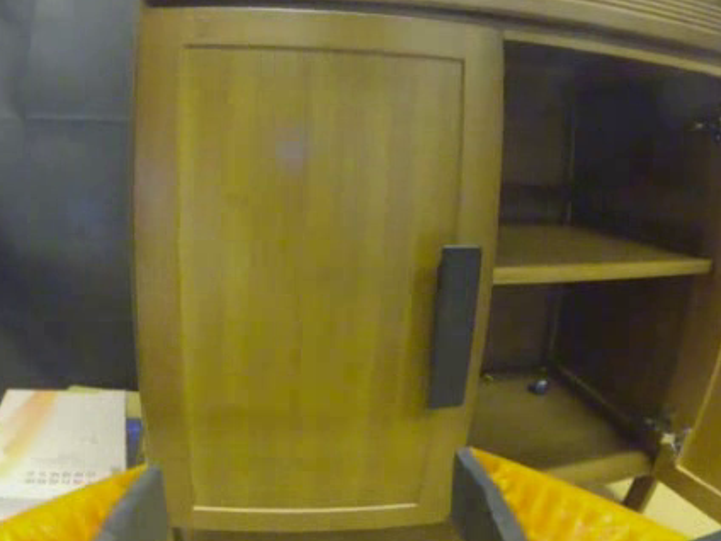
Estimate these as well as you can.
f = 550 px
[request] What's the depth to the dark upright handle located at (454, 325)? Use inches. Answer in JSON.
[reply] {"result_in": 5.0}
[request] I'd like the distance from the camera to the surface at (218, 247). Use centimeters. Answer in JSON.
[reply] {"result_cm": 11.8}
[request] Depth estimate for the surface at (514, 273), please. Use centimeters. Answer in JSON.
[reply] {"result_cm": 13.5}
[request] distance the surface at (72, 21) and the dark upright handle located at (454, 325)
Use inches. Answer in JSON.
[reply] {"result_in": 9.9}
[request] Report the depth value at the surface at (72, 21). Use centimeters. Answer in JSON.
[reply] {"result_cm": 22.4}
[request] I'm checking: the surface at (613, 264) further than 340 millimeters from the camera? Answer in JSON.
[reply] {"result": false}
